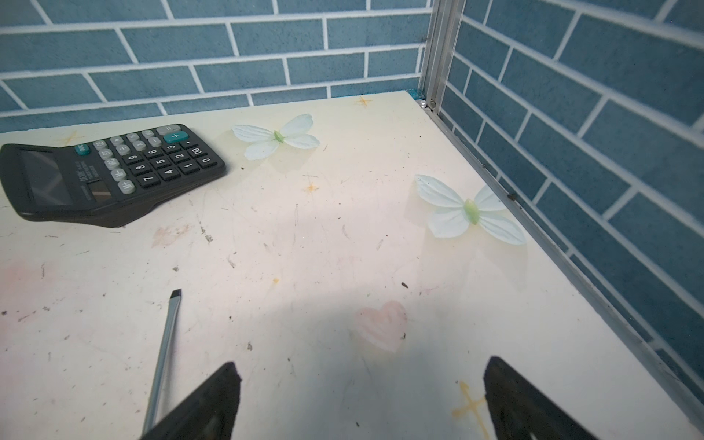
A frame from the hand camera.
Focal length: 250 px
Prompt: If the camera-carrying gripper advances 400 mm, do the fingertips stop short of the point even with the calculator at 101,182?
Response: No.

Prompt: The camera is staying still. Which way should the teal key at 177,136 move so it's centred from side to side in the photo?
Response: Right.

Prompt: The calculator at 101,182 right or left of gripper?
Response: Left.

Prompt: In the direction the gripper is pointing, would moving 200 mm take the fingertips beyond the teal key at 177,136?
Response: No.

